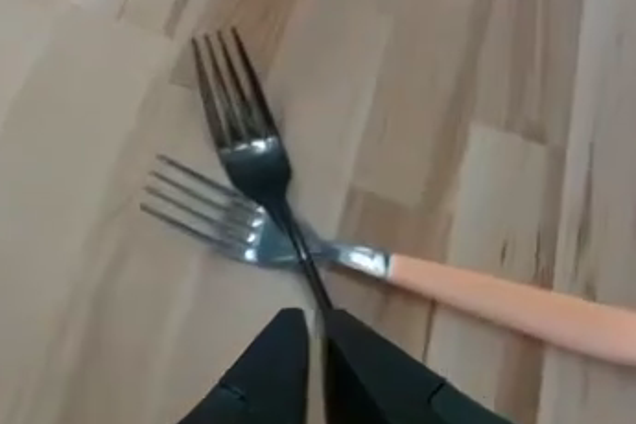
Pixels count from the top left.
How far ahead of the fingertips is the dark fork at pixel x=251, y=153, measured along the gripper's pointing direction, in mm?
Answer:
137
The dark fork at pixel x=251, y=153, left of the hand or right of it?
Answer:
left
